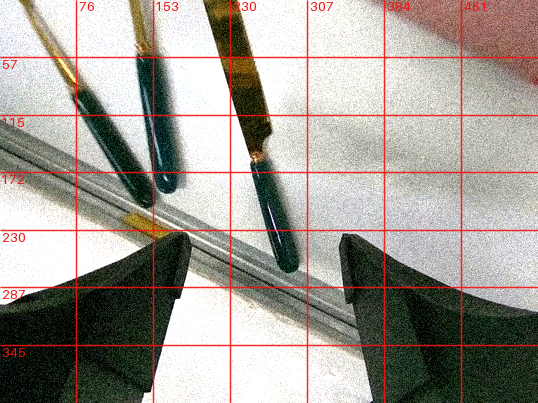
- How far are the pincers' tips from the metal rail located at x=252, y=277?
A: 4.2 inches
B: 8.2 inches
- A
